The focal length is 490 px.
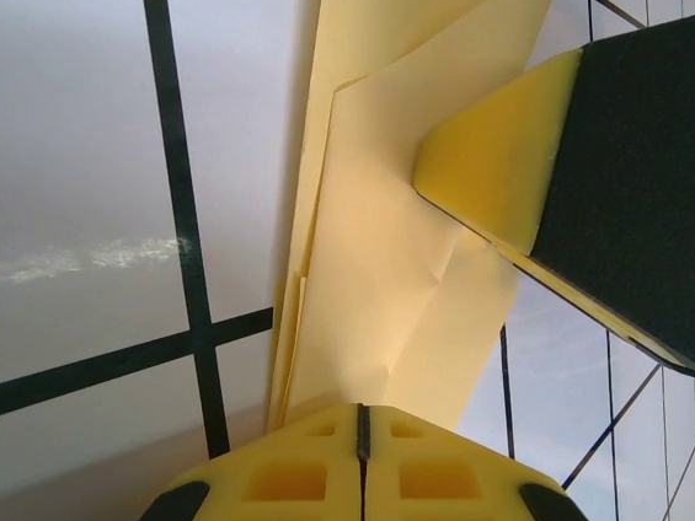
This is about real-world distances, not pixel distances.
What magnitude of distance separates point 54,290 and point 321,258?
4.7cm

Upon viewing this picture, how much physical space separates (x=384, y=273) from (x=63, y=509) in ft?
0.233

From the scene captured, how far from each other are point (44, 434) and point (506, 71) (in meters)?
0.140

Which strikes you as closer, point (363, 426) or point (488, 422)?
point (363, 426)

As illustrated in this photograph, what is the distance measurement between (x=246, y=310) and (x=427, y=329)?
0.055 metres

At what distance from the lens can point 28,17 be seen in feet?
0.207

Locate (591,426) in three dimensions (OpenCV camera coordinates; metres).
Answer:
(0.107, 0.073, 0.211)

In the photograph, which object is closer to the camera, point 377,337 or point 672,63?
point 672,63

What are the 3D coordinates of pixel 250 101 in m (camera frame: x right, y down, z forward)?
(-0.017, -0.029, 0.087)

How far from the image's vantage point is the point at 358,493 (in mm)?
63

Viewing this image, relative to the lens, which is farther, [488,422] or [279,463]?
[488,422]

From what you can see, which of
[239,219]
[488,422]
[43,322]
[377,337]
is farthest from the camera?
[488,422]

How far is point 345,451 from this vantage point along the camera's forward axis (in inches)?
2.85

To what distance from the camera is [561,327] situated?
0.611 feet

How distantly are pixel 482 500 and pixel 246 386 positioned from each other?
4.5 centimetres

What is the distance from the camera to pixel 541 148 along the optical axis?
0.262 ft

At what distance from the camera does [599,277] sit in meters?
0.075

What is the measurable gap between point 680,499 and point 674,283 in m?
0.369

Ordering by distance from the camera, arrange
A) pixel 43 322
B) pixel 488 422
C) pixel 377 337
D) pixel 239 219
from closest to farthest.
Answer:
pixel 43 322 → pixel 239 219 → pixel 377 337 → pixel 488 422

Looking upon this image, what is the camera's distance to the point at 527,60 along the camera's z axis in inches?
5.84

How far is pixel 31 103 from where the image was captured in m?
0.063

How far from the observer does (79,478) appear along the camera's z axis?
2.69 inches

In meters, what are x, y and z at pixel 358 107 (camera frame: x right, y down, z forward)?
(0.002, -0.032, 0.102)
